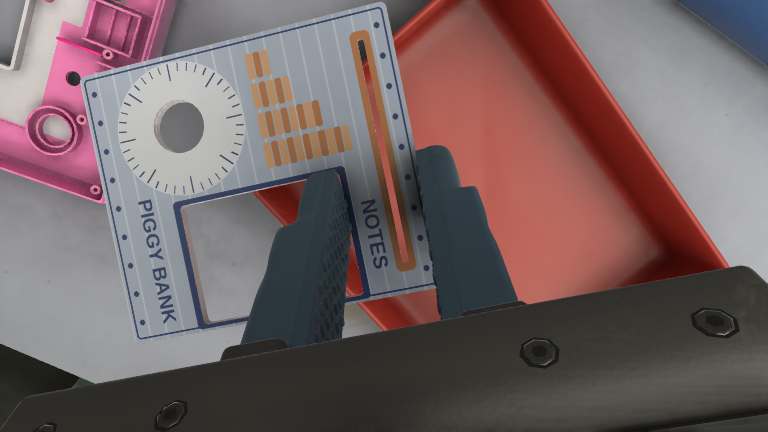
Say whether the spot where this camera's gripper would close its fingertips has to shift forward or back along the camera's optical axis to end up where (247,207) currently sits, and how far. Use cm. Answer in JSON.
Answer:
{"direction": "forward", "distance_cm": 10.2}

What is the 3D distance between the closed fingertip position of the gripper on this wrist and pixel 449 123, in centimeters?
11.1

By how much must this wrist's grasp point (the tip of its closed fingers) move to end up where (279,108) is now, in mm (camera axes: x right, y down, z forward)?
(-34, -25, 0)

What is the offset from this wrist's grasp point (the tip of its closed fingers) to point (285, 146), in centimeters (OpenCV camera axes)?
(-3.2, -1.3, 0.0)

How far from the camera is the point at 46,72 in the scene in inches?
8.94

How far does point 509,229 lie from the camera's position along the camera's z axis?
0.869ft

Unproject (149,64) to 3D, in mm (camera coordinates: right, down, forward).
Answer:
(-79, -51, 156)

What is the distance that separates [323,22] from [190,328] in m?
0.11

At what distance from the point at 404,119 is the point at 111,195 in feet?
0.34

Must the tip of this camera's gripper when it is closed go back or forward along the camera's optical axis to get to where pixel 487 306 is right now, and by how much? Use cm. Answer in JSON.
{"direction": "back", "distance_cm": 7.1}

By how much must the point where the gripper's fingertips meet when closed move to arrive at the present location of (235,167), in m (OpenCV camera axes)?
(-0.049, -0.006, 0.002)

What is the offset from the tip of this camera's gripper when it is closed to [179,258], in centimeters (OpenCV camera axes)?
(-6.9, 2.5, 0.5)

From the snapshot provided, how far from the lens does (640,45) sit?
25.1cm

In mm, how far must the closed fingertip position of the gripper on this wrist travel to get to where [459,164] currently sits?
112

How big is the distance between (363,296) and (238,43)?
3.68 inches

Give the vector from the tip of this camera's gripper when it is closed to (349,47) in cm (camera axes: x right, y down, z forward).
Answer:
(-1.1, -4.4, -0.3)

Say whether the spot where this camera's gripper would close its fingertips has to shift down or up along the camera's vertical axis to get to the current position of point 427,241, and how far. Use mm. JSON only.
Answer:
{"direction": "down", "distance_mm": 18}

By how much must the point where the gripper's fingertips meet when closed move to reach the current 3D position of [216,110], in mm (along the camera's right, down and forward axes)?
(-56, -25, 2)

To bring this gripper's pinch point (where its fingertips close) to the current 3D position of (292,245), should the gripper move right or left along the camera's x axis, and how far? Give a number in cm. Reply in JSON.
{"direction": "left", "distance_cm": 2.2}

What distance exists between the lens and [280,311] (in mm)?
95
